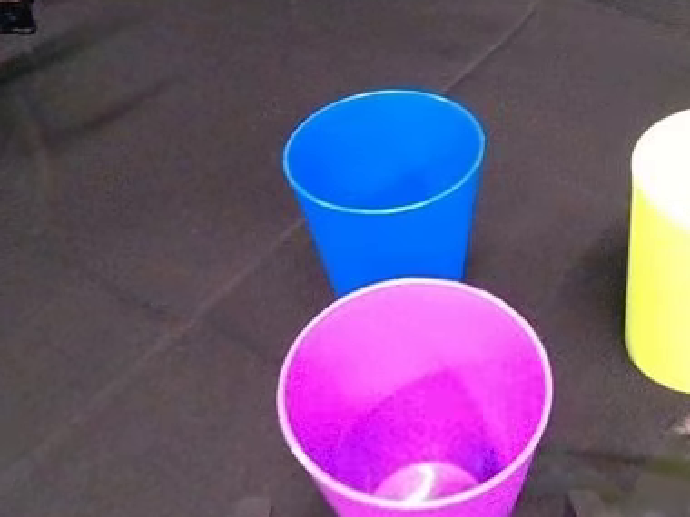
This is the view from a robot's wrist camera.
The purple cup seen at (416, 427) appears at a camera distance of 223 millimeters.
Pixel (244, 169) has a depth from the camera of 365 millimeters.
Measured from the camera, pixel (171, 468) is 251 millimeters away.
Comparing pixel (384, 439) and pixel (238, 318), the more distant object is pixel (238, 318).
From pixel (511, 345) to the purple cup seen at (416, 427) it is 57 millimeters.
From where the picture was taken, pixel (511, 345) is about 178 millimeters away.
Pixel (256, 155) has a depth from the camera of 372 millimeters.
